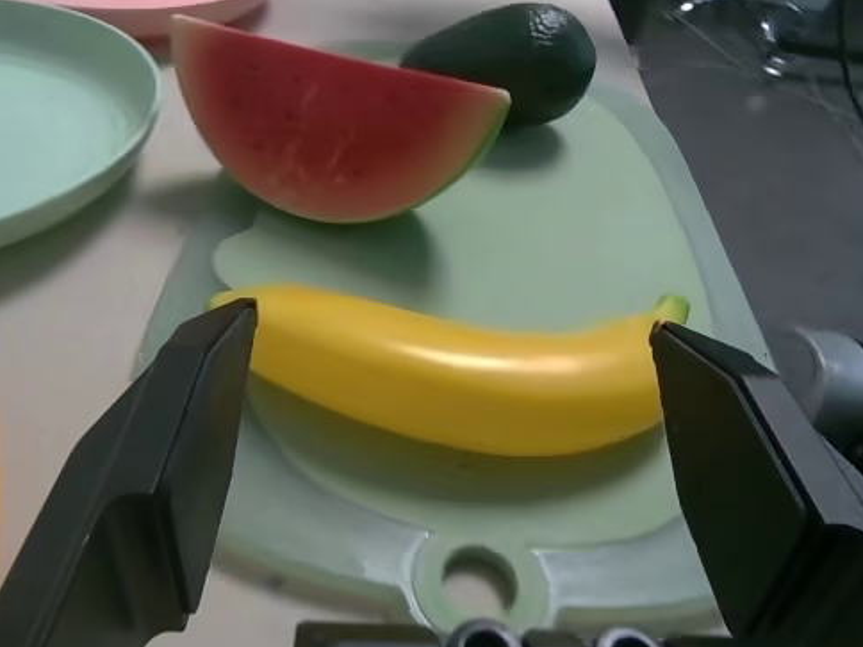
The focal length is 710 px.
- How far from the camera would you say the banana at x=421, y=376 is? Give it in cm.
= 18.9
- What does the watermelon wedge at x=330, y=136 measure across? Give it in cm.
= 5.9
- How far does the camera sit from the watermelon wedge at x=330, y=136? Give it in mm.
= 253
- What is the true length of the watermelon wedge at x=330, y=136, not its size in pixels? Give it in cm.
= 11.1
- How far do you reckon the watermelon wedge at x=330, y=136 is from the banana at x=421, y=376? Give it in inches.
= 4.2
